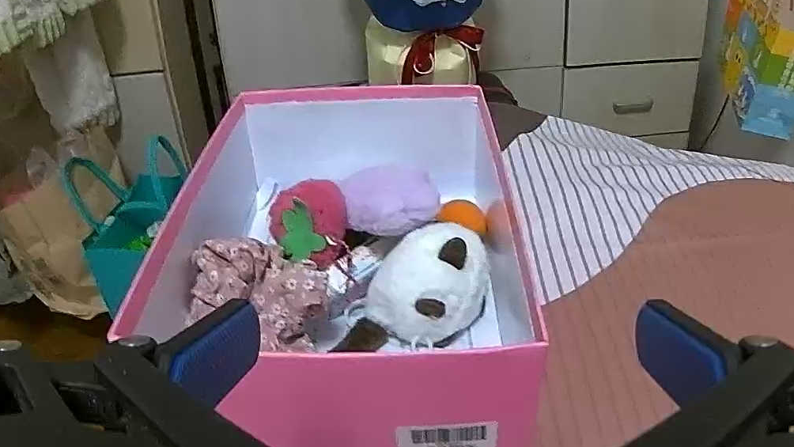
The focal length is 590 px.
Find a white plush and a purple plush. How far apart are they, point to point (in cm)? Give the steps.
White plush: pixel (410, 273), depth: about 36.1 cm
Purple plush: pixel (388, 198), depth: about 37.8 cm
Difference across the image: about 4.8 cm
Depth difference = 37.8 - 36.1 = 1.7 cm
Distance = sqrt(difference across the image^2 + depth difference^2) = sqrt(4.8^2 + 1.7^2) = 5.1 cm
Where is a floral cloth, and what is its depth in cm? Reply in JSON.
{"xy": [287, 294], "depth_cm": 33.0}
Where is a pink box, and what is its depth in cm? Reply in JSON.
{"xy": [362, 409], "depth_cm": 25.9}
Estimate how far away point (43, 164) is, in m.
1.04
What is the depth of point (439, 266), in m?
0.36
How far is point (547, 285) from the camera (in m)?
0.44
